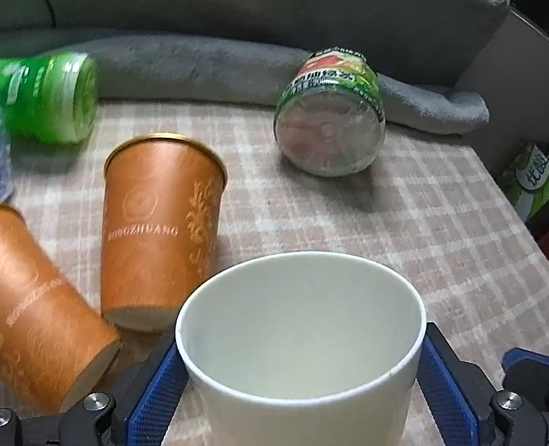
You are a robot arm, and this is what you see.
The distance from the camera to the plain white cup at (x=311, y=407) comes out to seventy-two millimetres.
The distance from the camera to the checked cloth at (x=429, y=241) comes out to two hundred eighty-three millimetres.
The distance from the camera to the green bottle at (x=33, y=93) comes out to one hundred eighty-eight millimetres.
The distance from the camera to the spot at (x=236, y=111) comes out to three hundred fourteen millimetres.
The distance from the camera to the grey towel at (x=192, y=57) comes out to two hundred eighty millimetres.
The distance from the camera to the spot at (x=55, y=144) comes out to two hundred thirty-five millimetres.
